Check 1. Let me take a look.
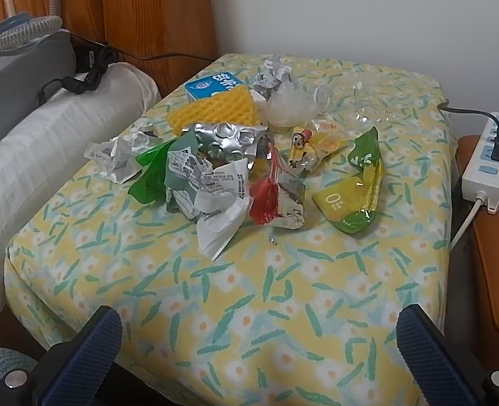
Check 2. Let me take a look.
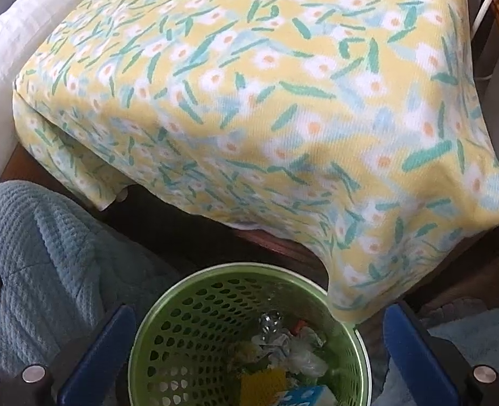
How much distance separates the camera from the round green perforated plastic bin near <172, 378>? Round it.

16 inches or so.

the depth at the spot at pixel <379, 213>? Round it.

6 inches or so.

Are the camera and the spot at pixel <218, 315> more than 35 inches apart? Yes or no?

No.

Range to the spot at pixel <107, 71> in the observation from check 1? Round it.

The depth is 18 inches.

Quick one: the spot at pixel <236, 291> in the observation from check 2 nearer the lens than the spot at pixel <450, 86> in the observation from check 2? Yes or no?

No.

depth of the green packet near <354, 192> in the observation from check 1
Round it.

It's roughly 11 inches from the lens.

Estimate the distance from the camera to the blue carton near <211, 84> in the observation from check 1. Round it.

Close to 16 inches.

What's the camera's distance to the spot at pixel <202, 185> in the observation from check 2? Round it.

I'd say 12 inches.

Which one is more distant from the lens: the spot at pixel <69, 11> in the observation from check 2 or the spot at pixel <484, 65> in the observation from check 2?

I think the spot at pixel <484, 65> in the observation from check 2.

